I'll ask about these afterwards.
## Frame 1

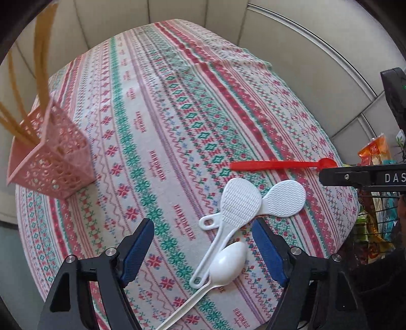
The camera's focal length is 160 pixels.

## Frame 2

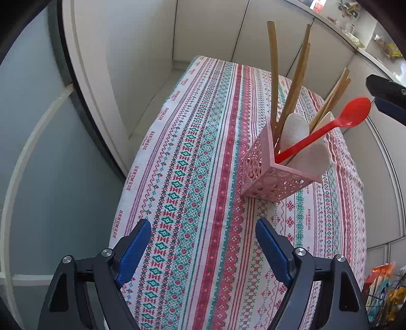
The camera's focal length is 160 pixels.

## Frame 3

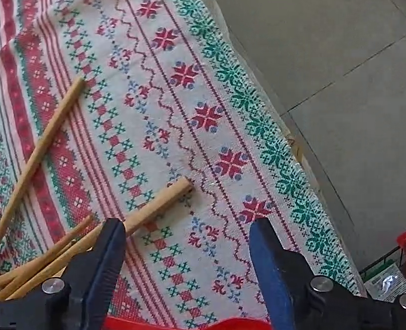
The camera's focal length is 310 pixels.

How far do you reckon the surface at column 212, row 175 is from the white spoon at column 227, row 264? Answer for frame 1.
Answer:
Around 9.4 cm, point to point.
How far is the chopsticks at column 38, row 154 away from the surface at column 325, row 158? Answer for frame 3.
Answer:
40.6 cm or so.
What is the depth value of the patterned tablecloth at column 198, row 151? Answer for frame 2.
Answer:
Roughly 25.6 cm from the viewpoint.
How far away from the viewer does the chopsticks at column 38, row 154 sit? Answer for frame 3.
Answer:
That's 19.2 cm.
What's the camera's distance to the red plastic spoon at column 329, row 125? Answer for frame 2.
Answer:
Approximately 10.8 cm.
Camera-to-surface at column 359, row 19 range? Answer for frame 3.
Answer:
Close to 45.0 cm.
